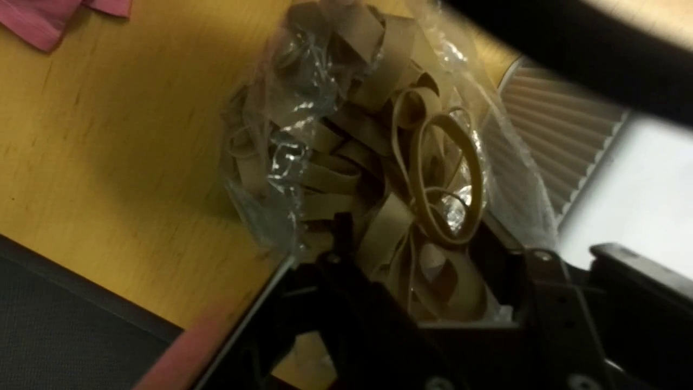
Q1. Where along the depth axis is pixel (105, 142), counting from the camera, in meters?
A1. 0.355 meters.

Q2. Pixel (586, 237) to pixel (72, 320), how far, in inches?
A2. 18.5 inches.

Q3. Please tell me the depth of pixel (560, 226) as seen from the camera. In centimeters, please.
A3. 16.8 centimeters.

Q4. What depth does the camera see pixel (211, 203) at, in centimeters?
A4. 36.1 centimeters.

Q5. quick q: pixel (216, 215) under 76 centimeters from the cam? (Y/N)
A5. Y.

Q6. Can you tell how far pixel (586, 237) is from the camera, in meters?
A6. 0.167 meters.

